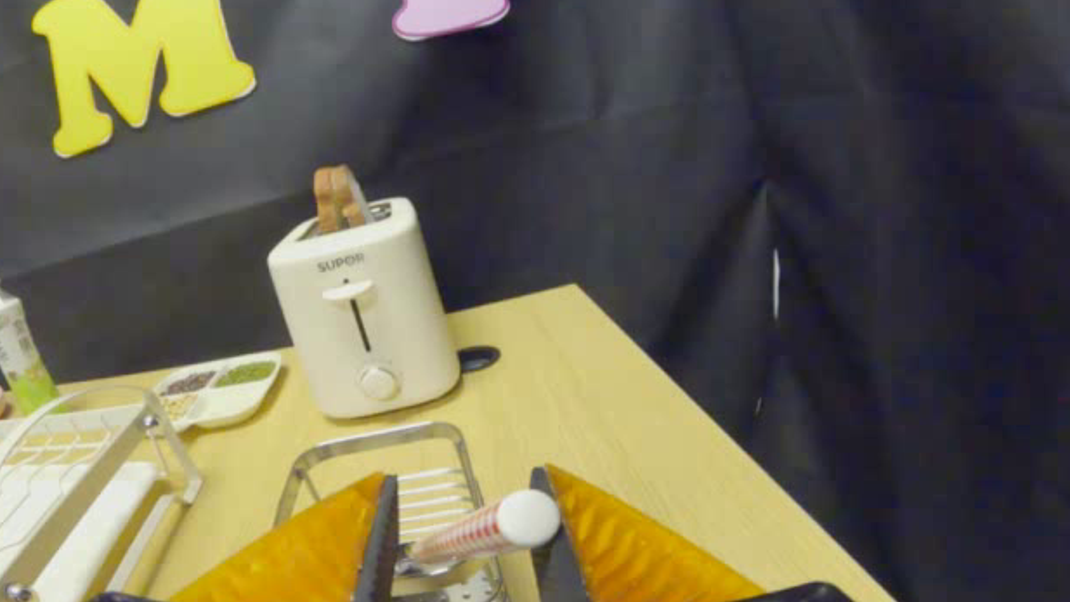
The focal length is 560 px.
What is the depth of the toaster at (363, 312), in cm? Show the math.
Physical size ≈ 12.5 cm
Opposite edges: (288, 335), (438, 291)
Size in pixels = √((438 − 288)² + (335 − 291)²) = 156 px
Depth = focal length × physical size / size in pixels = 560 × 12.5 / 156 = 44.9 cm
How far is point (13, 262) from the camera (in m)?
0.690
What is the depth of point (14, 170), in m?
0.665
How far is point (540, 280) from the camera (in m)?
0.789
